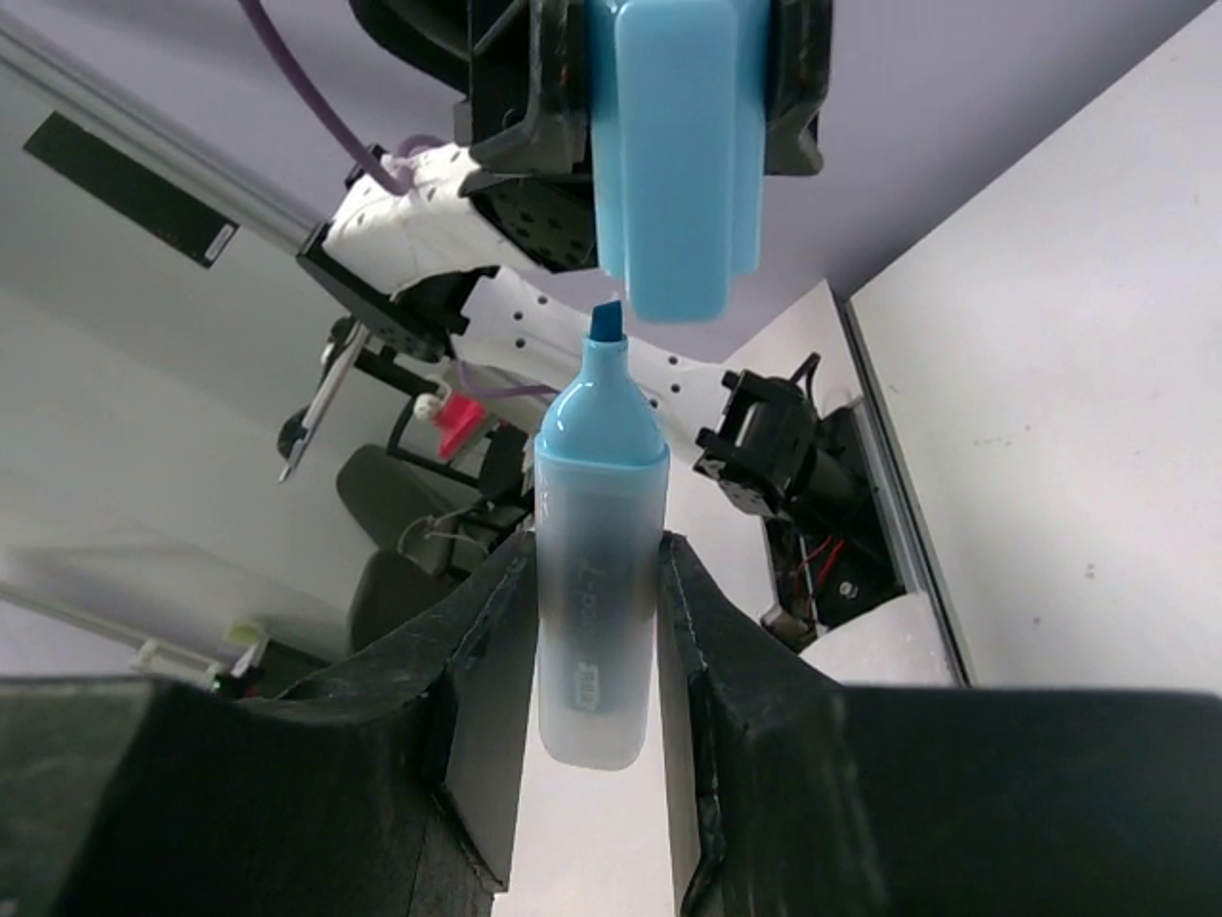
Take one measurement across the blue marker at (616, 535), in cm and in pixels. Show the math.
Real size ≈ 2.3 cm
Edges: (537, 535), (661, 535)
Size in the image = 661 - 537 = 124 px
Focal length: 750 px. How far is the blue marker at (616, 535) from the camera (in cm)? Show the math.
Distance from the camera = focal length × real size / size in the image = 750 × 2.3 / 124 = 13.9 cm
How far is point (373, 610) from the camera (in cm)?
168.1
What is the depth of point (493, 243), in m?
0.368
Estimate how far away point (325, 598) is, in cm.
275.7
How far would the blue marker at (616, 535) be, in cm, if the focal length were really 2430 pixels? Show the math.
Distance from the camera = focal length × real size / size in the image = 2430 × 2.3 / 124 = 45.1 cm
